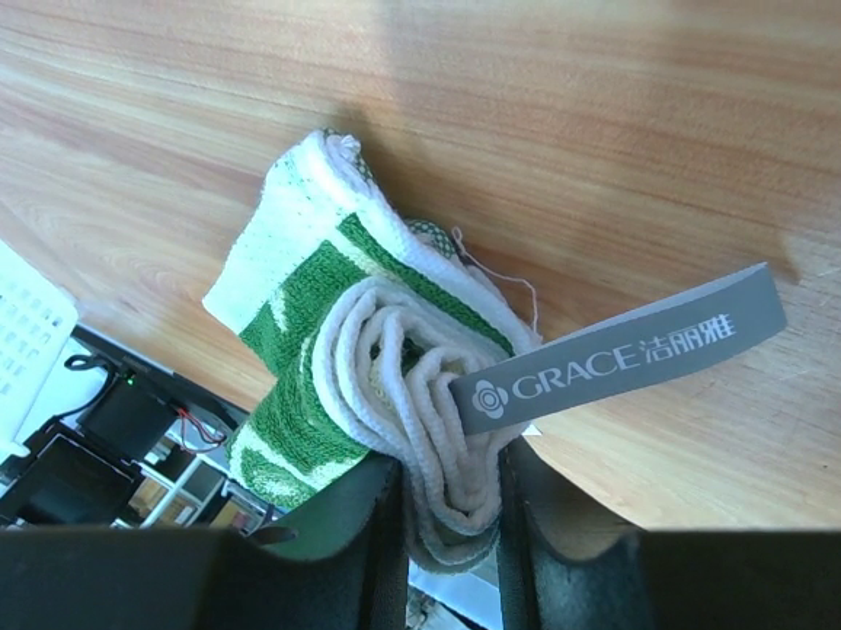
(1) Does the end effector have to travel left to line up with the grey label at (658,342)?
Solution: no
